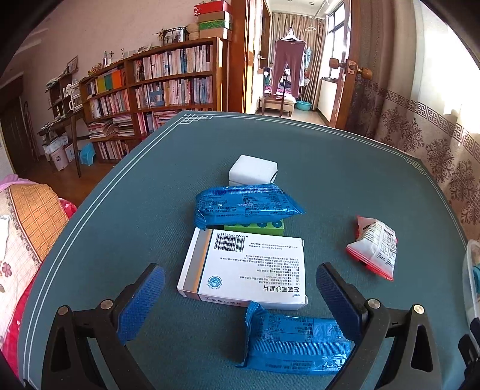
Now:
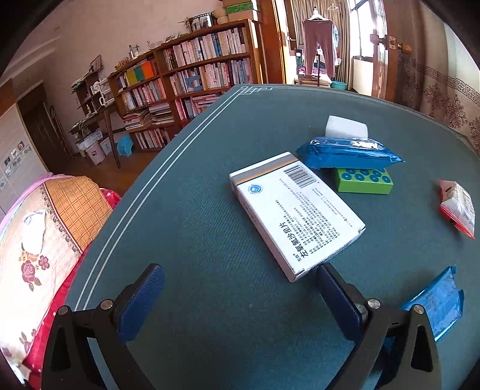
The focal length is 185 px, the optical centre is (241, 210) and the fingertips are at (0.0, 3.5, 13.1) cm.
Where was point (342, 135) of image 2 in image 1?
[245, 178]
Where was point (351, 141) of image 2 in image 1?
[244, 188]
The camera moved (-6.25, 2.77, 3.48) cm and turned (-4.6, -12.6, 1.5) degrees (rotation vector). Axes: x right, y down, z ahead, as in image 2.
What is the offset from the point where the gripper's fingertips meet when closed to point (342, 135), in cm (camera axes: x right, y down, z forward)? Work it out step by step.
In image 1: (245, 178)
Lens distortion: too large to triangulate
Depth ≈ 17.2 cm
Right of the camera ≈ 11.3 cm
Down from the camera ≈ -8.5 cm
From the fingertips = (right, down, depth) − fingertips = (11.3, -8.5, 17.2) − (0.0, 3.5, 13.1) = (11.3, -12.0, 4.1) cm
Is that point where the fingertips would close? no
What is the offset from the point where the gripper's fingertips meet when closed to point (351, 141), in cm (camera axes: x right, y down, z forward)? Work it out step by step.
In image 1: (244, 188)
Lens distortion: too large to triangulate
Depth ≈ 14.5 cm
Right of the camera ≈ 10.5 cm
Down from the camera ≈ -6.6 cm
From the fingertips = (right, down, depth) − fingertips = (10.5, -6.6, 14.5) − (0.0, 3.5, 13.1) = (10.5, -10.1, 1.4) cm
Is that point where the fingertips would close? no
